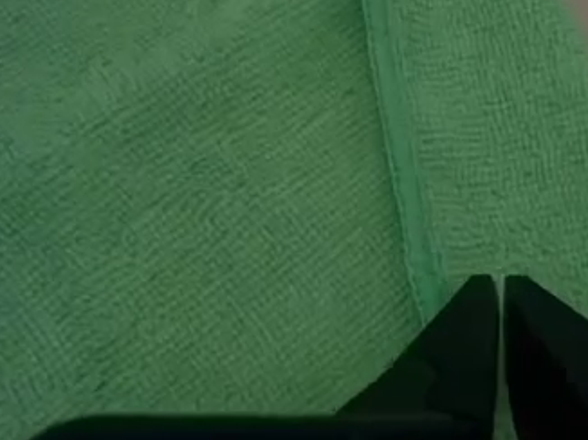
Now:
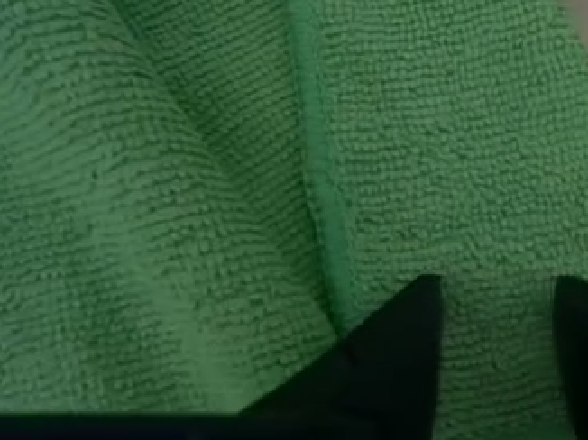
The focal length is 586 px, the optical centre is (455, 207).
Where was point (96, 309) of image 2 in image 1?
hidden
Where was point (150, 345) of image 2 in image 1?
out of view
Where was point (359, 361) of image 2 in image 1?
on the gripper
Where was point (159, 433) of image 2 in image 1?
on the gripper
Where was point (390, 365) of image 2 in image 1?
on the gripper
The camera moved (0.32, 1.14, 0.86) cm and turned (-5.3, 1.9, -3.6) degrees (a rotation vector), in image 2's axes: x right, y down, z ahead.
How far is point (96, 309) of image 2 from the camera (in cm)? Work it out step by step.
Same point in image 1: hidden, so can't triangulate
Estimated depth ~ 10.3 cm
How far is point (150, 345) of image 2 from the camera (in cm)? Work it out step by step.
Same point in image 1: out of view, so can't triangulate
Estimated depth ~ 10.2 cm
